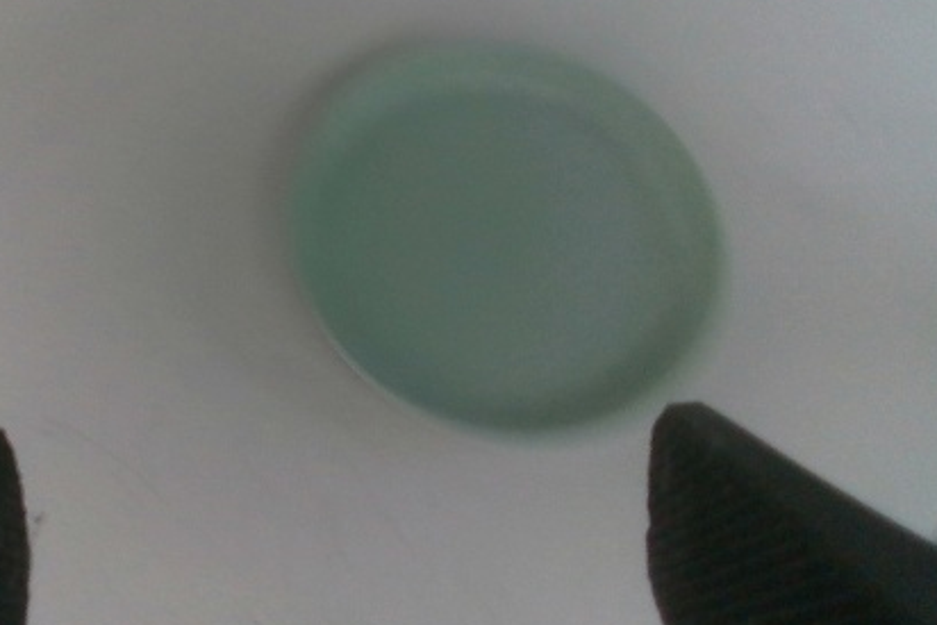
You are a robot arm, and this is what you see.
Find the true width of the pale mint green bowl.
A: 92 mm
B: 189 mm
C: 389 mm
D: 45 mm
B
